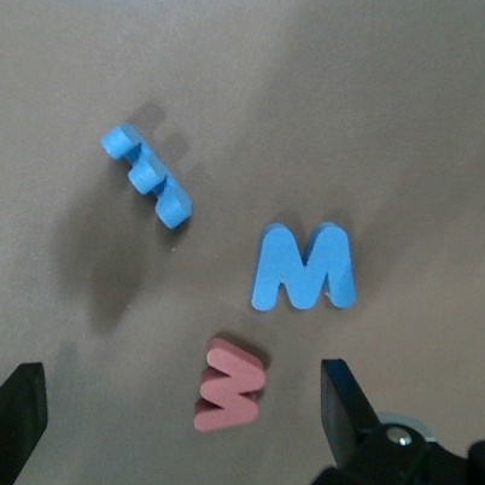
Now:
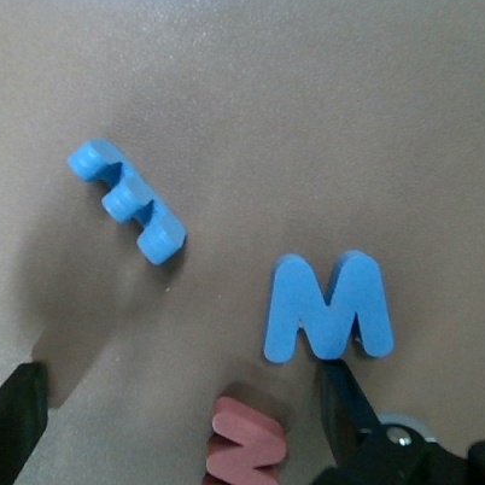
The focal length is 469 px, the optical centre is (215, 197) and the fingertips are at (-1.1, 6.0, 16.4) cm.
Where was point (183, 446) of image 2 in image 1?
[182, 377]
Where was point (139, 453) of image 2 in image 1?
[144, 381]
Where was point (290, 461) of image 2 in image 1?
[268, 390]
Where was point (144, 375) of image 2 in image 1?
[151, 319]
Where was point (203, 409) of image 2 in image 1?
[199, 346]
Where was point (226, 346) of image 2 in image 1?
[220, 296]
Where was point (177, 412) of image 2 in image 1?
[178, 348]
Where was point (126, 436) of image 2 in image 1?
[134, 369]
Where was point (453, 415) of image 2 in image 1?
[400, 356]
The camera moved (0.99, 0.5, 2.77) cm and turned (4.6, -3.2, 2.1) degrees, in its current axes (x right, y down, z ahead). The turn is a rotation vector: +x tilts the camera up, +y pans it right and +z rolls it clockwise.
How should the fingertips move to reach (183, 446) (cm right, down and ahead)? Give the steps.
Same point in image 1: (182, 377)
Lens distortion: small
With the camera's turn undone = (182, 377) rotated by (-4.6, 3.2, -2.1) degrees = (215, 422)
Parallax in x = 215 - 183 = 32 px
Pixels from centre = 215 - 215 = 0 px
Depth = (focal length * move right - pixels from centre * move ahead) / parallax = (469 * 0.99 - 0 * 2.77) / 32 = (464.31 - 0) / 32 = 464.31 / 32 = 14.5 cm
Right of the camera = (x - centre x) * depth / focal length = (183 - 215) * 14.5 / 469 = -1.0 cm
Down from the camera = (y - centre y) * depth / focal length = (446 - 197) * 14.5 / 469 = 7.7 cm
Offset = (right, down, depth) - fingertips = (-1.0, 7.7, 14.5) - (-1.1, 6.0, 16.4) = (0.1, 1.7, -1.9) cm
Would closing now pinch that exact spot? maybe
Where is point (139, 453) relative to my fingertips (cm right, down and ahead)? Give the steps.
Same point in image 1: (144, 381)
Lens distortion: small
With the camera's turn undone = (144, 381) rotated by (-4.6, 3.2, -2.1) degrees = (176, 427)
Parallax in x = 176 - 139 = 37 px
Pixels from centre = 176 - 215 = -39 px
Depth = (focal length * move right - pixels from centre * move ahead) / parallax = (469 * 0.99 - (-39) * 2.77) / 37 = (464.31 - (-108.03)) / 37 = 572.34 / 37 = 15.5 cm
Right of the camera = (x - centre x) * depth / focal length = (139 - 215) * 15.5 / 469 = -2.5 cm
Down from the camera = (y - centre y) * depth / focal length = (453 - 197) * 15.5 / 469 = 8.5 cm
Offset = (right, down, depth) - fingertips = (-2.5, 8.5, 15.5) - (-1.1, 6.0, 16.4) = (-1.4, 2.5, -0.9) cm
Would closing now pinch that exact spot? no
